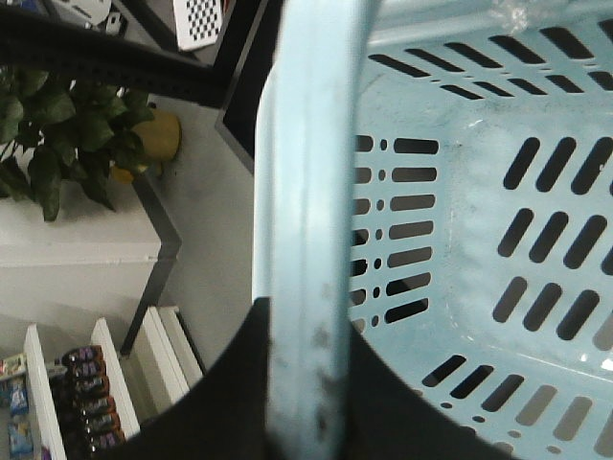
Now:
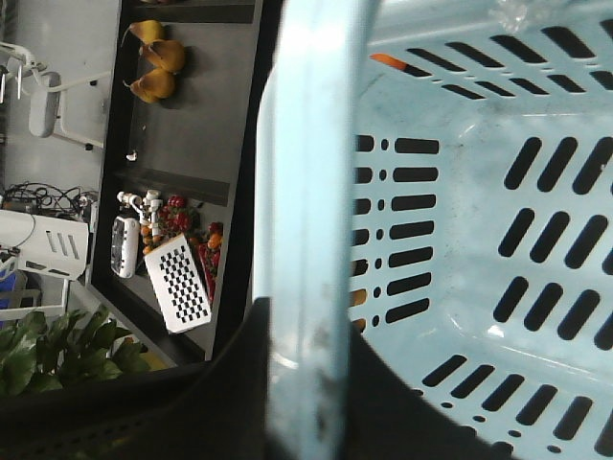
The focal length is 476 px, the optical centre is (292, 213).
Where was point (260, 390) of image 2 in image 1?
on the gripper
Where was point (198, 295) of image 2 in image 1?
[212, 16]
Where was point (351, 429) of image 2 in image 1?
on the gripper
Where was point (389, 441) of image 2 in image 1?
on the gripper
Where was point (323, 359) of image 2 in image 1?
moved
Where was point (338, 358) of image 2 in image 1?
moved
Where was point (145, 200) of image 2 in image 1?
out of view
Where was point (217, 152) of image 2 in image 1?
out of view
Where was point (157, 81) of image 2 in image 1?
out of view
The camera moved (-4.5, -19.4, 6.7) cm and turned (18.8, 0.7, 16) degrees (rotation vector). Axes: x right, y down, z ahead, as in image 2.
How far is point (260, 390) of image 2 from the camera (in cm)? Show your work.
Match in image 1: it moves with the camera, so can't triangulate
Depth: about 7.8 cm
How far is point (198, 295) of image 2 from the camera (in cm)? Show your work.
Match in image 1: (212, 16)
Lens distortion: small
With the camera's turn undone = (212, 16) rotated by (-18.8, -0.7, -16) degrees = (185, 208)
Shift in y = 208 - 295 = -87 px
Pixels from centre = 208 - 213 = -5 px
Depth = (focal length * move down - pixels from centre * move ahead) / shift = (476 * (-19.4) - (-5) * 6.7) / (-87) = (-9234.4 - (-33.5)) / (-87) = -9200.9 / (-87) = 105.8 cm
